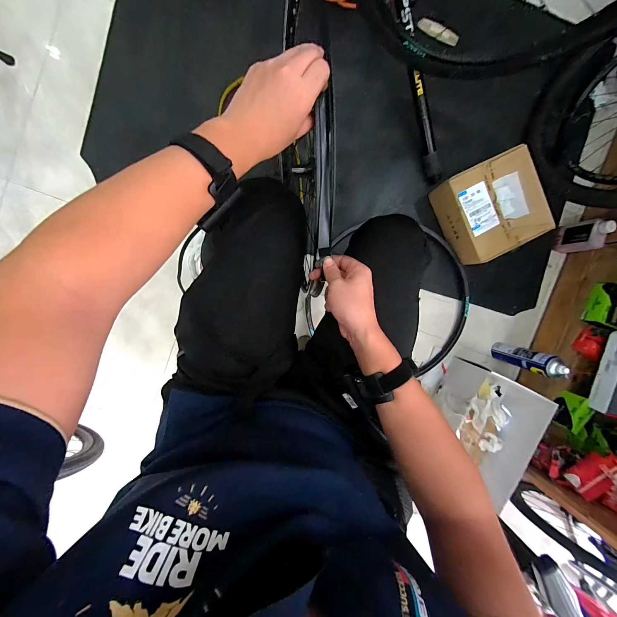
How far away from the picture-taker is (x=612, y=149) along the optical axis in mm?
924

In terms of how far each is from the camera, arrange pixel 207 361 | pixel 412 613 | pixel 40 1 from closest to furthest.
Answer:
pixel 412 613 → pixel 207 361 → pixel 40 1

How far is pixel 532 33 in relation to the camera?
67.9 centimetres

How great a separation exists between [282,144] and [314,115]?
0.228ft

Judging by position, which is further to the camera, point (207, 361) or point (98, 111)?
point (98, 111)

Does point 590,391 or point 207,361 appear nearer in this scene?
point 207,361

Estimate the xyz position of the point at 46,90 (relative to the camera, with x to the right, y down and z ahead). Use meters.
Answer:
(-0.804, -0.669, 0.833)

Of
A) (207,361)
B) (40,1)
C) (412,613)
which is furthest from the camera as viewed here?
(40,1)

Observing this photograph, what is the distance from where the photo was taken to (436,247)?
3.120 feet

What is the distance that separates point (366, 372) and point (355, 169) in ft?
2.485

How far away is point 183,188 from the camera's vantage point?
9.74 inches

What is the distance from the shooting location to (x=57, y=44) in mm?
818

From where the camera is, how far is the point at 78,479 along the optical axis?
2.034ft

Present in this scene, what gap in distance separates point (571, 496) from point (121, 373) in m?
1.403

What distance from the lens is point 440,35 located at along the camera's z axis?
2.219ft

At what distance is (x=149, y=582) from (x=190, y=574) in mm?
23

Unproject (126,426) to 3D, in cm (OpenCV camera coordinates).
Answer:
(-56.3, 36.4, 84.0)

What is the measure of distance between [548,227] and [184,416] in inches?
42.86

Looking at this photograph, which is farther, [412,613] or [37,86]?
[37,86]

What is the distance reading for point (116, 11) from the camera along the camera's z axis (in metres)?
0.830

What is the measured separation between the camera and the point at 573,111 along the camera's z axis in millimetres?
950

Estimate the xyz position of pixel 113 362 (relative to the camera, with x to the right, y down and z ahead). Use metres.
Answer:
(-0.606, 0.169, 0.846)

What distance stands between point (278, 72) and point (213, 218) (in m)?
0.165
